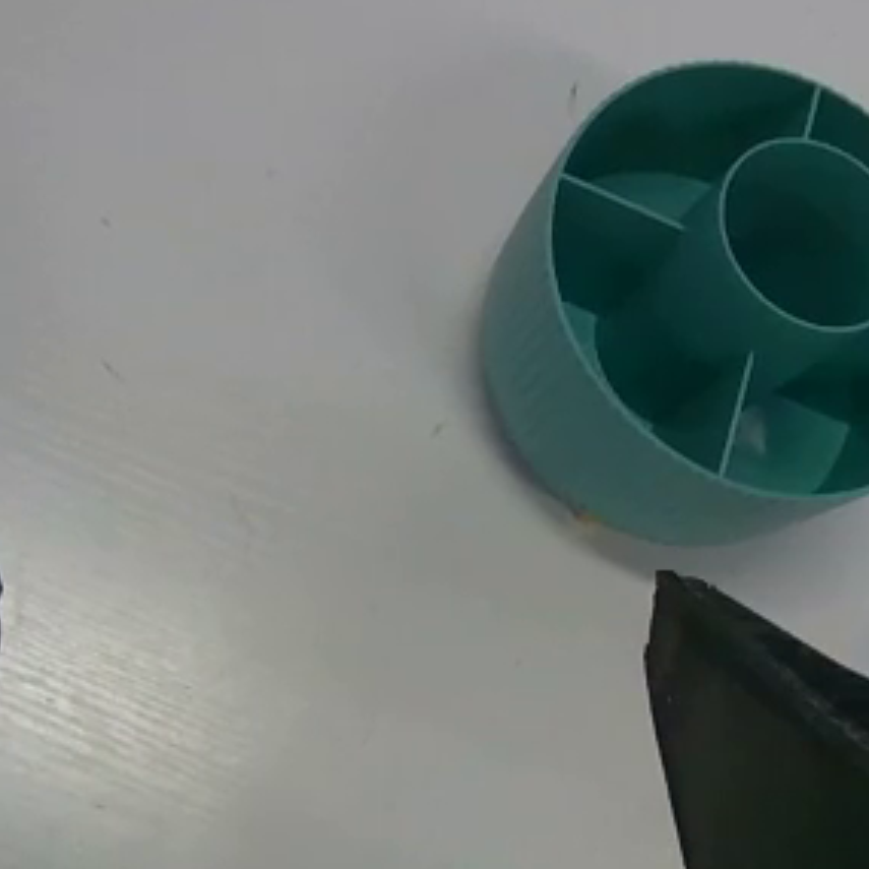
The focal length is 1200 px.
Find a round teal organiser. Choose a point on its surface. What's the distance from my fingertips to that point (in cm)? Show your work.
Where the fingertips would meet: at (314, 593), depth ≈ 14.9 cm
Round teal organiser: at (733, 339), depth ≈ 36.2 cm
Ahead = object depth - fingertip depth = 36.2 - 14.9 = 21.3 cm
Right of the fingertips ≈ 11.8 cm
Down from the fingertips ≈ -5.3 cm
Distance = √(ahead² + right² + down²) = √(21.3² + 11.8² + (-5.3)²) = 24.9 cm
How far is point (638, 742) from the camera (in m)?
0.413
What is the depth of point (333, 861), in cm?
38.2
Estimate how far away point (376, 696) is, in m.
0.400
